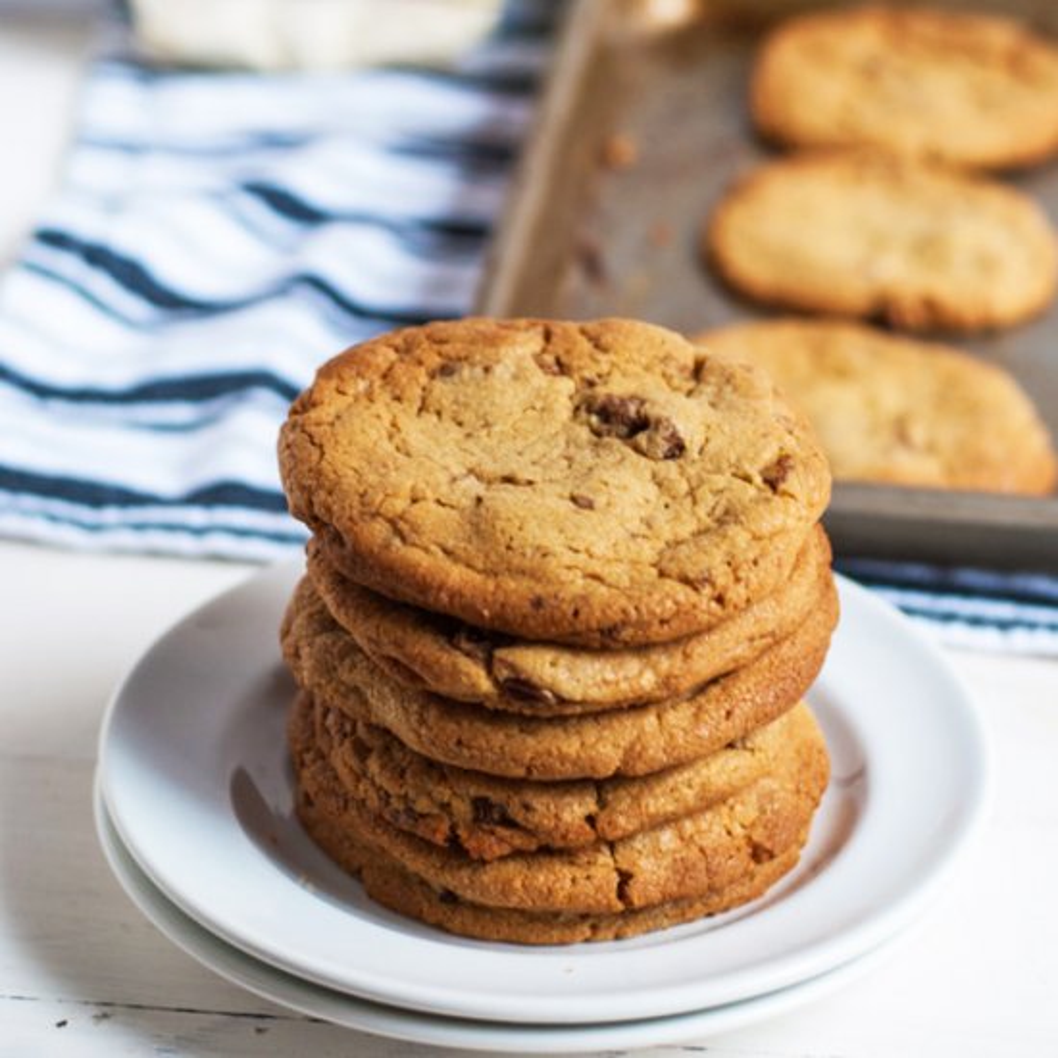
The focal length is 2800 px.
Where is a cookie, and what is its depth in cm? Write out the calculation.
Position in the image: (566, 733)
Edge pixels: (297, 680), (785, 710)
Size in pixels = √((785 − 297)² + (710 − 680)²) = 489 px
Real size ≈ 8.4 cm
Depth = focal length × real size / size in pixels = 2800 × 8.4 / 489 = 48.1 cm
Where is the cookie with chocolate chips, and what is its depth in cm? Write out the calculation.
Position in the image: (553, 478)
Edge pixels: (279, 451), (822, 504)
Size in pixels = √((822 − 279)² + (504 − 451)²) = 546 px
Real size ≈ 9.6 cm
Depth = focal length × real size / size in pixels = 2800 × 9.6 / 546 = 49.2 cm
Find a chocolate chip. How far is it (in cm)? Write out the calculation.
Position in the image: (635, 426)
Edge pixels: (583, 401), (685, 451)
Size in pixels = √((685 − 583)² + (451 − 401)²) = 114 px
Real size ≈ 2.1 cm
Depth = focal length × real size / size in pixels = 2800 × 2.1 / 114 = 51.6 cm
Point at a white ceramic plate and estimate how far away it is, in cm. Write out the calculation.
Position in the image: (354, 945)
Edge pixels: (116, 822), (962, 845)
Size in pixels = √((962 − 116)² + (845 − 822)²) = 846 px
Real size ≈ 15.3 cm
Depth = focal length × real size / size in pixels = 2800 × 15.3 / 846 = 50.6 cm
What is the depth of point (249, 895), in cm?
48.4
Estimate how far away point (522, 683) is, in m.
0.466
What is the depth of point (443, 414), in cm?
51.0
